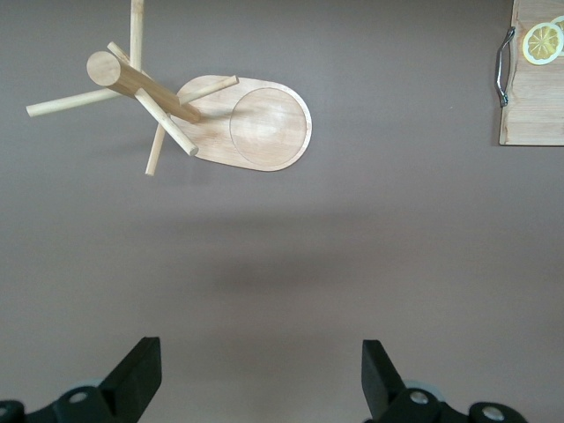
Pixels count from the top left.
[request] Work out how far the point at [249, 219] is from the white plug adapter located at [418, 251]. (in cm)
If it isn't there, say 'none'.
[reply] none
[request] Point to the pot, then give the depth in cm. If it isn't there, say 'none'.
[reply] none
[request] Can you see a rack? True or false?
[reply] True
